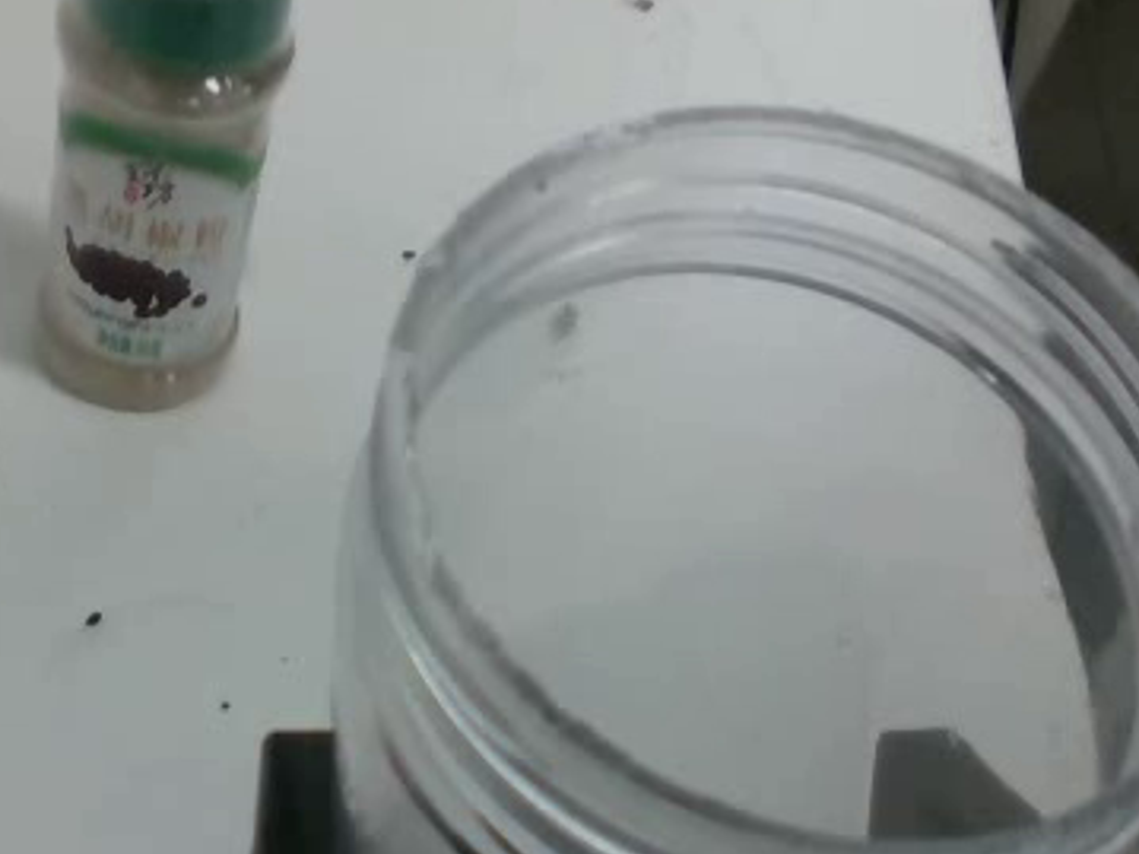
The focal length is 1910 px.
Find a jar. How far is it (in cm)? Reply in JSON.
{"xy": [172, 20], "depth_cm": 28.7}
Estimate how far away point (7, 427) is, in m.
0.351
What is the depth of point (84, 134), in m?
0.311
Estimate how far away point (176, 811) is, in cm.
31.1
